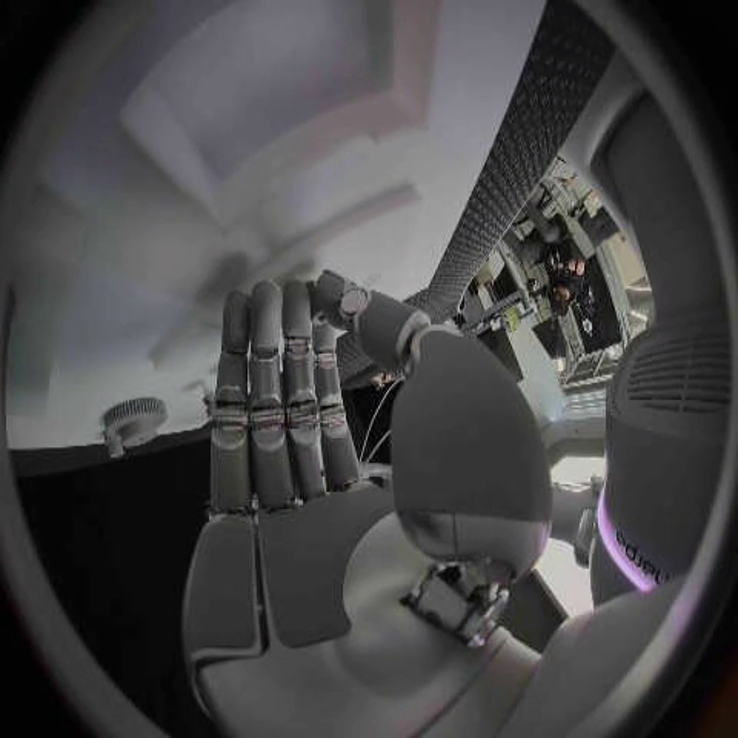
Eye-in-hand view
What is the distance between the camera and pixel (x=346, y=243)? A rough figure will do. around 10 cm
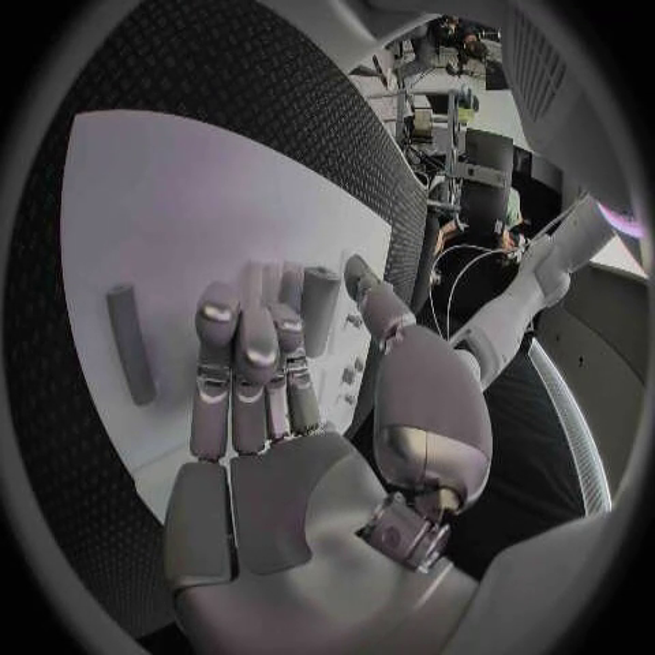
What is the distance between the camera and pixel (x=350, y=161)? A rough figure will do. around 17 cm
